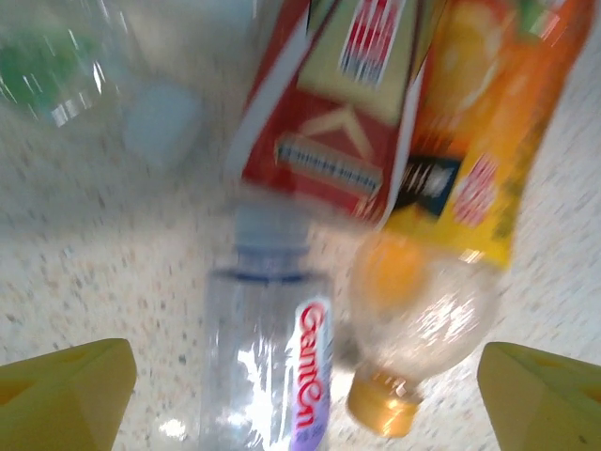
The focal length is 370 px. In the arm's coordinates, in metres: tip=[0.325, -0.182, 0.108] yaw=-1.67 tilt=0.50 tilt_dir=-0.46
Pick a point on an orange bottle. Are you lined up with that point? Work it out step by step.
Orange bottle: pixel (451, 216)
Where the gripper would land: (284, 318)
Offset right in the picture ≈ 0.062 m
Offset up in the picture ≈ 0.037 m
Picture right, in the arm's axes = (cos(yaw), sin(yaw)) = (cos(-1.67), sin(-1.67)) = (-0.099, -0.995)
Picture up, in the arm's axes = (-sin(yaw), cos(yaw)) = (0.995, -0.099)
Move = offset right * picture right + offset up * picture up = 0.062 * (-0.099, -0.995) + 0.037 * (0.995, -0.099) = (0.031, -0.065) m
Goal = tip + move = (0.325, -0.182) + (0.031, -0.065) = (0.356, -0.247) m
Length of the move = sqrt(0.031^2 + (-0.065)^2) = 0.072 m
Lined up (within 0.02 m)? 0.072 >= 0.02, so no
